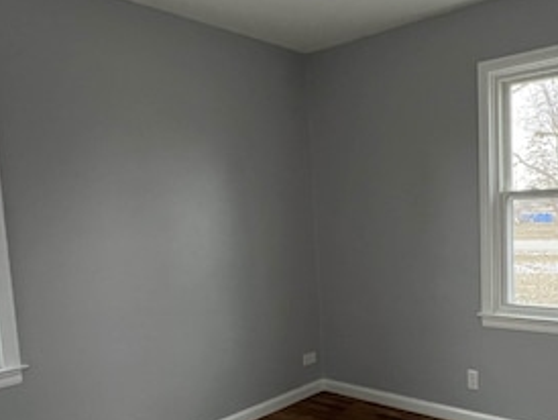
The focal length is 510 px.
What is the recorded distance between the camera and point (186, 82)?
3406 millimetres

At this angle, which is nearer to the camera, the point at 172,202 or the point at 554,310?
the point at 554,310

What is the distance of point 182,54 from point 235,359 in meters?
1.95

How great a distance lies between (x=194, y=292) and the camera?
11.1 ft

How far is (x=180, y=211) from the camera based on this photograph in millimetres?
3339

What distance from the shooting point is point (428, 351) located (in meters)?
3.23

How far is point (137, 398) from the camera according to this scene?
3.08m

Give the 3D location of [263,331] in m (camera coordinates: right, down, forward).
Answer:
(-0.06, 0.88, 3.68)

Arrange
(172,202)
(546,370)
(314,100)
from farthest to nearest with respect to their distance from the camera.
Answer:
1. (314,100)
2. (172,202)
3. (546,370)

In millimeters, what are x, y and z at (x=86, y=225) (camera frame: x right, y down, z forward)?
(-939, 109, 2993)

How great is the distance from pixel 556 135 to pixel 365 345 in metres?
1.98

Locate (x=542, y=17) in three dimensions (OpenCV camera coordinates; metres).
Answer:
(1.46, -1.05, 2.65)

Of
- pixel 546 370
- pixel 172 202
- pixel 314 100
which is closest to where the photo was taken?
pixel 546 370

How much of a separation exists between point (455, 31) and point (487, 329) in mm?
1840

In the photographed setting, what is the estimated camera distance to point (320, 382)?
399 centimetres

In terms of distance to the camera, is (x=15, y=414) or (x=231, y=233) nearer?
(x=15, y=414)

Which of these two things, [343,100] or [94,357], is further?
[343,100]

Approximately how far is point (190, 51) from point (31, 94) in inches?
37.2

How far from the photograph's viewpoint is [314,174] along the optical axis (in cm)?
401

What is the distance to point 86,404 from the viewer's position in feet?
9.55

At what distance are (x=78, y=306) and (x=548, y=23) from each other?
292cm

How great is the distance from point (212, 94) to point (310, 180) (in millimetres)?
954

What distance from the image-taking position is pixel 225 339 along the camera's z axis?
3.48 metres
